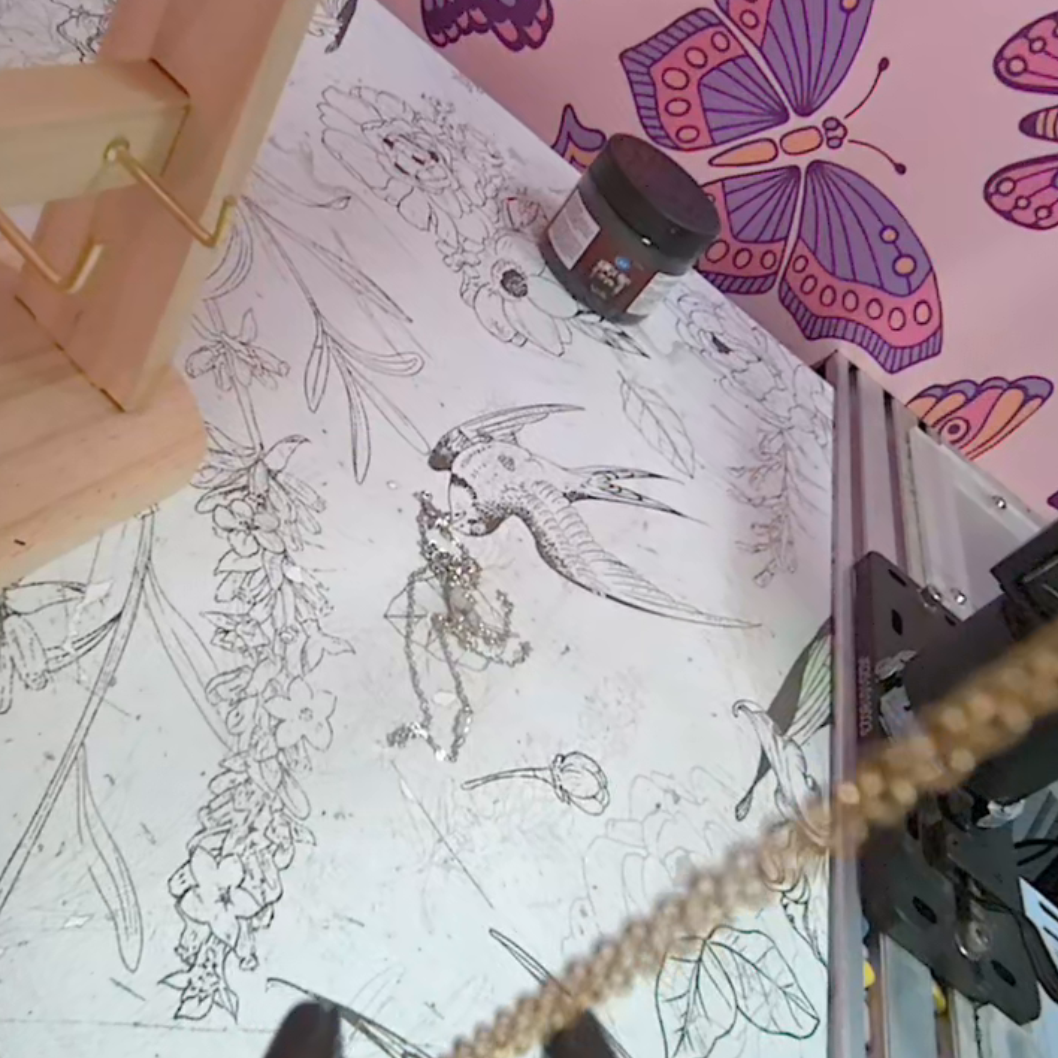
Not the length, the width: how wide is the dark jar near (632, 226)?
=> 7.7cm
